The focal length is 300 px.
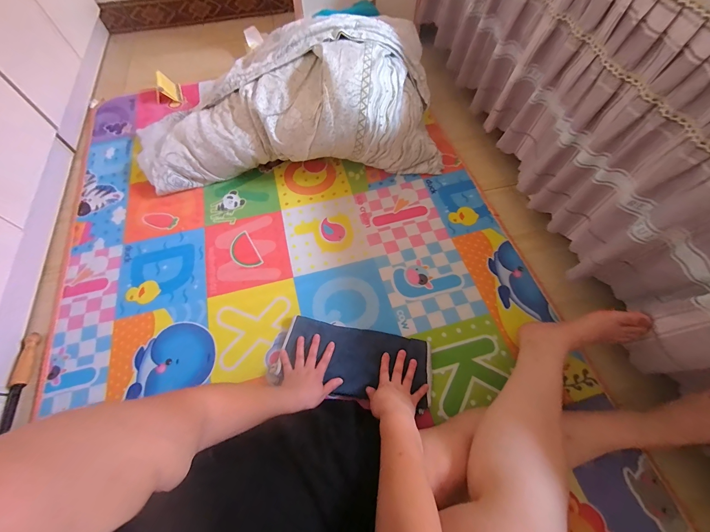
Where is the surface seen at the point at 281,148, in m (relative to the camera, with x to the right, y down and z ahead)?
(-0.198, -0.317, 0.804)

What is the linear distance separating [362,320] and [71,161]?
104.0 cm

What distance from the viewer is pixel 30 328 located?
0.71 metres

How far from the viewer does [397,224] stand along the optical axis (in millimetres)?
822

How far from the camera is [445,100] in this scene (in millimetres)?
1022

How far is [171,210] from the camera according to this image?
33.87 inches

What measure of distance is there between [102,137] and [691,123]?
1487mm

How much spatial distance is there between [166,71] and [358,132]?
42.09 inches

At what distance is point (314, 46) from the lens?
755 mm

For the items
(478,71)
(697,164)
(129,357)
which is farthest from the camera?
(478,71)

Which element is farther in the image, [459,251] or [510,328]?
[459,251]

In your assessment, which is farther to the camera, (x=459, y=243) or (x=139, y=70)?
(x=139, y=70)

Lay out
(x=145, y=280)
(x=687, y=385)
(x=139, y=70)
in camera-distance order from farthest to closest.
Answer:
1. (x=139, y=70)
2. (x=145, y=280)
3. (x=687, y=385)

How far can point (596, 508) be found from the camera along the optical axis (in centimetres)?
52.5

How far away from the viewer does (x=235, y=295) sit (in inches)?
28.80

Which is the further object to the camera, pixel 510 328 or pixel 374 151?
pixel 374 151

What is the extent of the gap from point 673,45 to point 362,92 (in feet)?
1.74

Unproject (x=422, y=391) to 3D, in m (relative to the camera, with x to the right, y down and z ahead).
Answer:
(0.137, 0.253, 0.605)

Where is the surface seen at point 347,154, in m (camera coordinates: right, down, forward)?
(-0.019, -0.295, 0.796)

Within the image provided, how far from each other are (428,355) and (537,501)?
1.006 ft

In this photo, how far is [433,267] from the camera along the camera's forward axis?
0.76 meters

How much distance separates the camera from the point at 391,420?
0.48 meters

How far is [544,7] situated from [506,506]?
0.96 m
